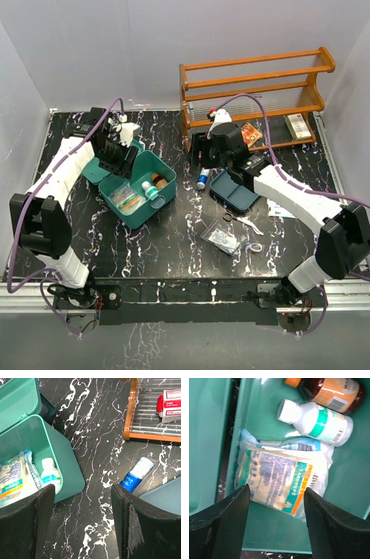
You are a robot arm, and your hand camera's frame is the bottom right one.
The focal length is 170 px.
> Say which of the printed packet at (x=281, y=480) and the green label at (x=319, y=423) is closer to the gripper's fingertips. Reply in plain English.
Between the printed packet at (x=281, y=480) and the green label at (x=319, y=423), the closer to the fingers is the printed packet.
